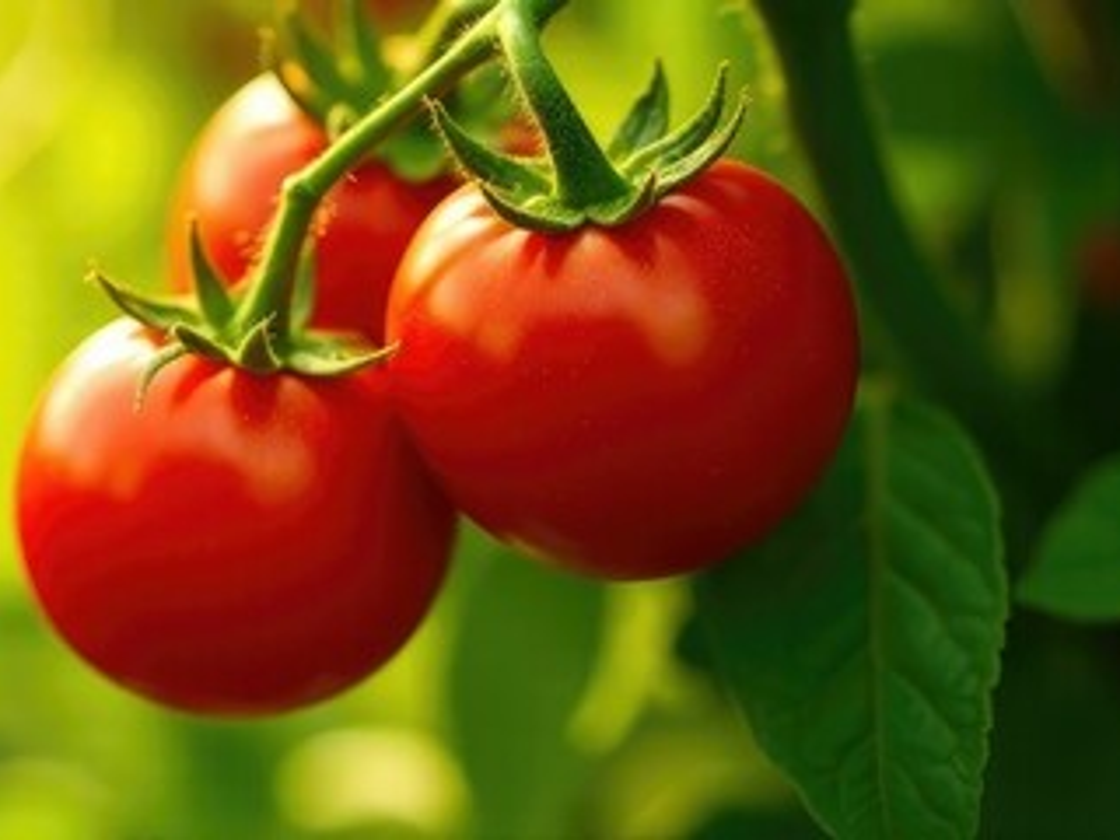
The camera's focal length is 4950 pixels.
Q1. How far does the camera sit from the red tomato at [628, 372], in centimetres? Digits only.
A1. 67.0

Q2. How far does the camera sit from pixel [208, 344], in centimetres? Digits only.
A2. 71.2

Q3. How far does the camera sit from the cluster of tomatoes at [439, 428], in centimetres? Digits only.
A3. 68.5

Q4. How far does the camera sit from the green calyx at [239, 327], in centimetres? Digits only.
A4. 71.1

Q5. How far does the camera sit from pixel [323, 365], in centimetres? Digits only.
A5. 70.7

Q6. How far does the camera sit from pixel [929, 638], in centimetres? Digits only.
A6. 71.1

Q7. The cluster of tomatoes at [439, 428] is how far from the red tomato at [628, 372], in centimetres? Digits only.
A7. 2.9

